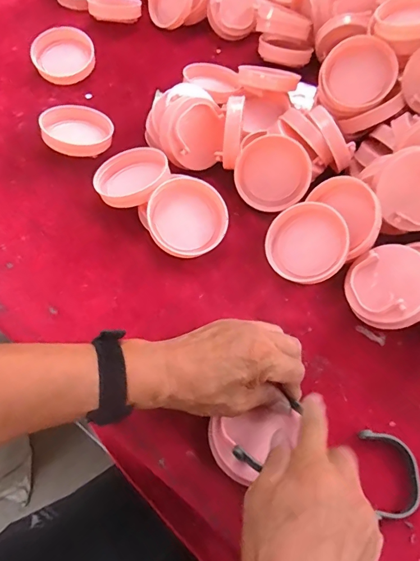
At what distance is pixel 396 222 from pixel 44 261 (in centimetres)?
40.6

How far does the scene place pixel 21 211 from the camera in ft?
1.648

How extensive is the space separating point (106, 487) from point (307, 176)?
42.6 centimetres

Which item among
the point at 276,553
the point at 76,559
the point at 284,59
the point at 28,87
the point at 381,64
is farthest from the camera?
the point at 284,59

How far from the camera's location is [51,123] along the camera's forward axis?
0.558 meters

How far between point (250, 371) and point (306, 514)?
10.9 centimetres

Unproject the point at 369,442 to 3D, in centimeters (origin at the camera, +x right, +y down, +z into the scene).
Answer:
(15.6, 15.8, 40.6)

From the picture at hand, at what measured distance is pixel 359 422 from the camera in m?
0.417

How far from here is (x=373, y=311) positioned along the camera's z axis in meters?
0.445

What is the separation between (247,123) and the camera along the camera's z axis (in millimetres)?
587

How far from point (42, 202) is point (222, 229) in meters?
0.226

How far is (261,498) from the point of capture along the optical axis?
29.5 centimetres

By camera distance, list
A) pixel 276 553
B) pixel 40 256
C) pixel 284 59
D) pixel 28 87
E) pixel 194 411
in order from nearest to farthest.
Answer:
1. pixel 276 553
2. pixel 194 411
3. pixel 40 256
4. pixel 28 87
5. pixel 284 59

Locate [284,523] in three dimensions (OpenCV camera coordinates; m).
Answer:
(0.049, 0.158, 0.271)

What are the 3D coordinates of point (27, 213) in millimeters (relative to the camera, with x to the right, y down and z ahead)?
(-221, -81, 503)

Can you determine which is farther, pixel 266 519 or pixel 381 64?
pixel 381 64

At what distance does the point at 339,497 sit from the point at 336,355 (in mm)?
192

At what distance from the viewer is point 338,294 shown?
1.594 ft

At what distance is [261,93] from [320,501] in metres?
0.531

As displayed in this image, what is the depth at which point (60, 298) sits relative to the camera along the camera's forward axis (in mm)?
452

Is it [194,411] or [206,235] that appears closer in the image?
[194,411]

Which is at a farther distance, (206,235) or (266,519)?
(206,235)

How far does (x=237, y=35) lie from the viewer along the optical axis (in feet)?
2.379
